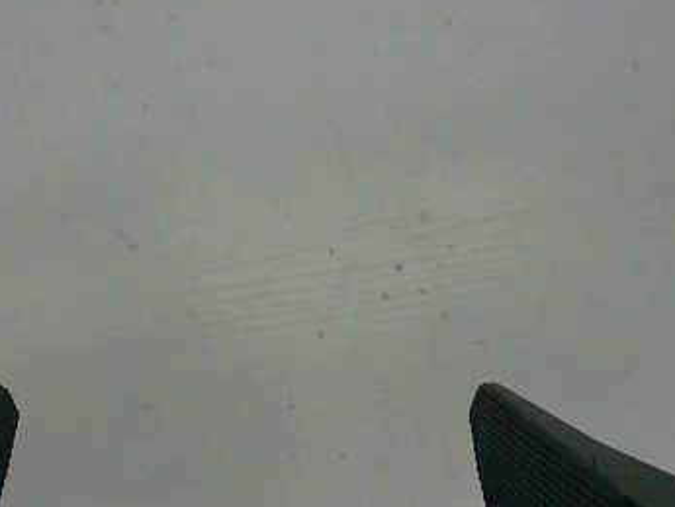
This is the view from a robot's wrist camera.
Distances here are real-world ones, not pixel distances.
the spot at pixel <224, 230> ↔ the spot at pixel <57, 94> distance - 4 inches
the spot at pixel <124, 410> / the spot at pixel <286, 327> distance - 3 inches
relative depth the spot at pixel <627, 47> wrt the spot at pixel <124, 410> - 4 inches
the spot at pixel <57, 94> distance to camera - 14 inches
the spot at pixel <286, 327> depth (from camera) - 14 inches
